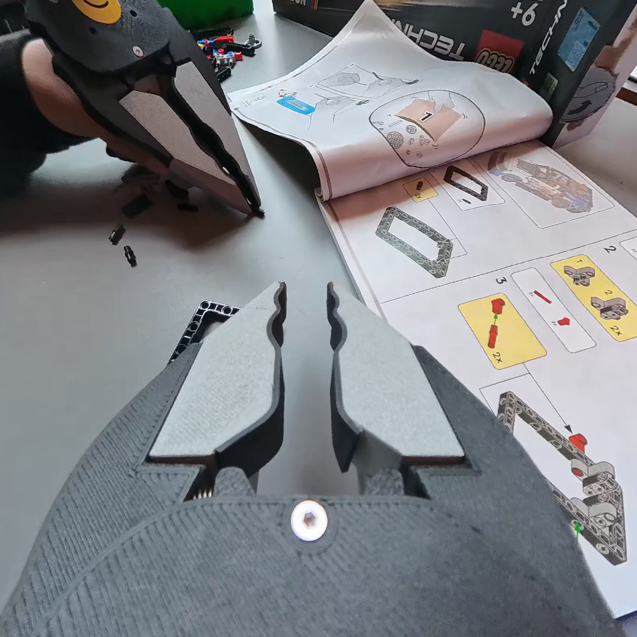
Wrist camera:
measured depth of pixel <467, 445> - 6.8 centimeters
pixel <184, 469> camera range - 6.1 centimeters
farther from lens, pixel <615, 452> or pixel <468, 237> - Pixel <468, 237>
